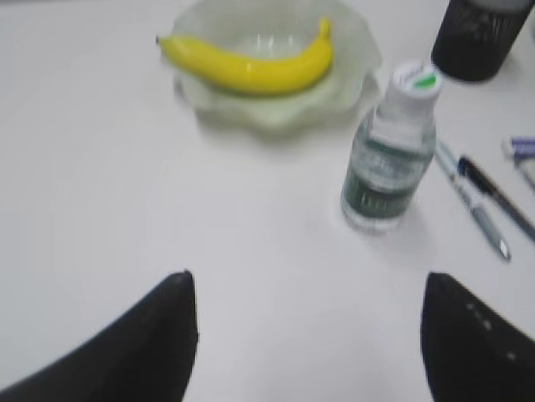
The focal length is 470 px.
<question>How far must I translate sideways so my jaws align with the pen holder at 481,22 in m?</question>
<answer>Right: 0.173m.</answer>
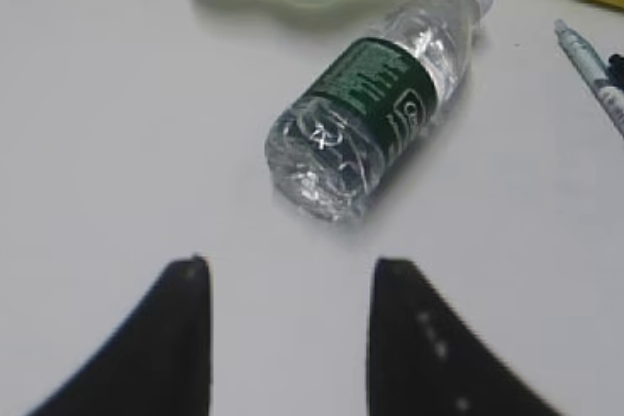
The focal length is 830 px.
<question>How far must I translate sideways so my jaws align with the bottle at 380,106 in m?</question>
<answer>Right: 0.051m.</answer>
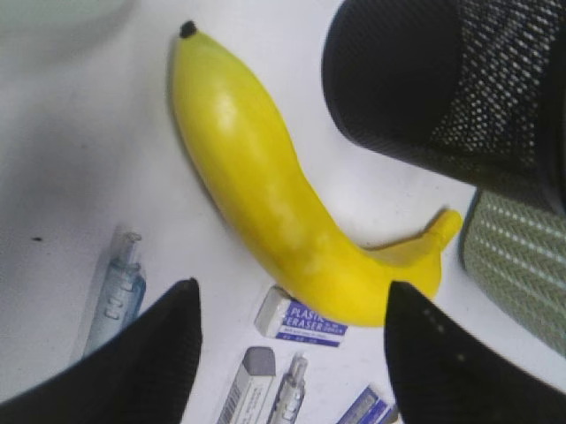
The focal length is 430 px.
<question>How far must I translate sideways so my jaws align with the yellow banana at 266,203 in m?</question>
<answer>Left: 0.008m.</answer>
